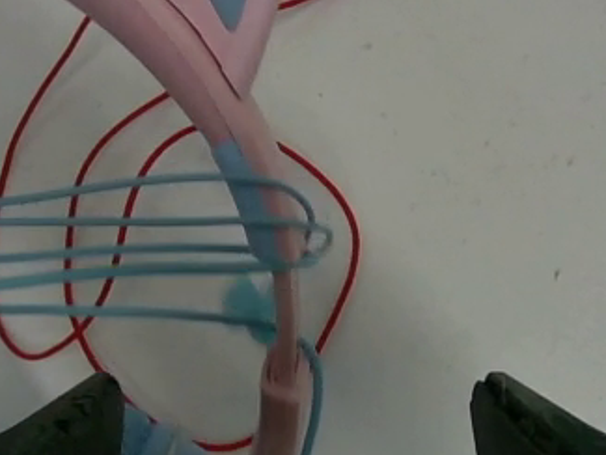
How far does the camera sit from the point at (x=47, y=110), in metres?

~0.360 m.

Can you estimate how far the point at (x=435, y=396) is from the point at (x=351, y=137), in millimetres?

~120 mm.

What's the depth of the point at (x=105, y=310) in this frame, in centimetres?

~32.7 cm.

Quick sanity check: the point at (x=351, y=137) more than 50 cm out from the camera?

No.

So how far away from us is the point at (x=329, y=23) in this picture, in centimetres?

~34.9 cm.

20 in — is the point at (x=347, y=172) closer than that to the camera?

Yes.

